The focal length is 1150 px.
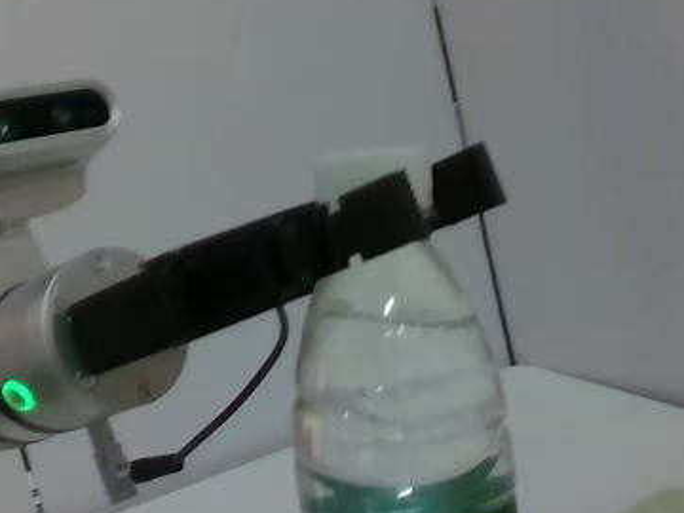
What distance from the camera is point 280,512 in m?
0.784

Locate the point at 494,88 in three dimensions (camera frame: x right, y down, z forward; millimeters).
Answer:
(119, -131, 893)

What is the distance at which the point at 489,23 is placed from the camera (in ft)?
2.874

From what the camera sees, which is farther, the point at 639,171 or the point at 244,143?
the point at 244,143

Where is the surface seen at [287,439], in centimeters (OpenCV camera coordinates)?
(-4.3, 14.5, 91.5)

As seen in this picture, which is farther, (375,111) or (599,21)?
(375,111)

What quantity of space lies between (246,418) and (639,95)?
0.385 m

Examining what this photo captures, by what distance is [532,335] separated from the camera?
0.950 meters

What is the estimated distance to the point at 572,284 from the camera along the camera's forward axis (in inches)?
34.59

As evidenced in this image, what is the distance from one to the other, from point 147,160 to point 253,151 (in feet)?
0.272

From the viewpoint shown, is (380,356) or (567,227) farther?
(567,227)

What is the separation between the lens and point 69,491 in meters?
0.853

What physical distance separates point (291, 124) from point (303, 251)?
58.5cm

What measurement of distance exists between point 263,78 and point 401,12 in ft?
0.425

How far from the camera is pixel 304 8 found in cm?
88.9

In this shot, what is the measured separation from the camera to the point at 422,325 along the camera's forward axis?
31.1cm

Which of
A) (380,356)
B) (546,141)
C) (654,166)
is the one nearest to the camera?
(380,356)

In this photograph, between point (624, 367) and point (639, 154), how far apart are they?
0.566 feet

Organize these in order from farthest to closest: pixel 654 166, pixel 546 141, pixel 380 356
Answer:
pixel 546 141
pixel 654 166
pixel 380 356

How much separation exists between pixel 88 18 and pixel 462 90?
0.302m

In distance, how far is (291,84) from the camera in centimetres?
89.1

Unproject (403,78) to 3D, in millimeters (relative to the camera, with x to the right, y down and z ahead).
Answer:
(50, -144, 926)

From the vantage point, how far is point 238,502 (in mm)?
818
